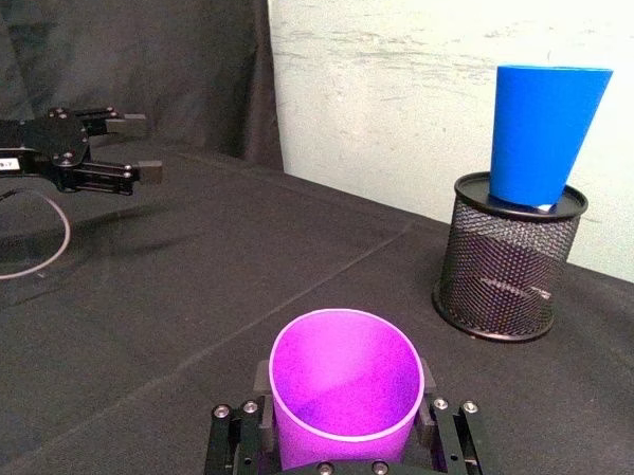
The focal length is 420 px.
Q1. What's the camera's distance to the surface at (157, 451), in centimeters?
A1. 21.0 centimeters

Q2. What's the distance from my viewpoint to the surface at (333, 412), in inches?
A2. 6.9 inches

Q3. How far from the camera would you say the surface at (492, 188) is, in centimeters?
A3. 28.3 centimeters

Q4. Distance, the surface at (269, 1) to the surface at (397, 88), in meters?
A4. 0.380 meters

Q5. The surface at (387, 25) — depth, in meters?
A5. 0.746 meters

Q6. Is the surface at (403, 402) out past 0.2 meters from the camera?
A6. no

